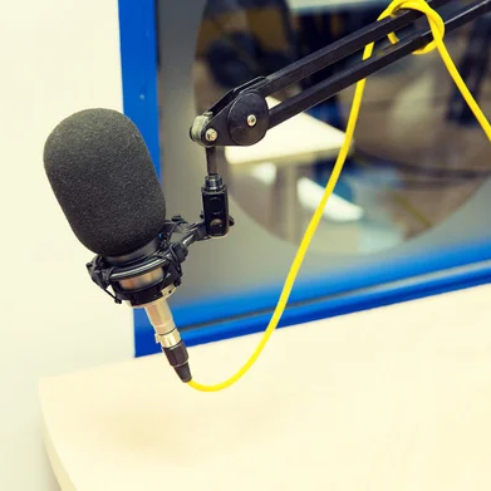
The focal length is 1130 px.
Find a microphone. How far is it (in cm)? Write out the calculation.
Location: (121, 217)
Endpoints: (75, 114), (191, 378)
Size in the image = √((191 - 75)² + (378 - 114)²) = 288 px
True size ≈ 21.5 cm
Distance = focal length · true size / size in the image = 1130 · 21.5 / 288 = 84.4 cm
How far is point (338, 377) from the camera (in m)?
1.117
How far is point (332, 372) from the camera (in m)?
1.128
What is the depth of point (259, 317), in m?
1.251
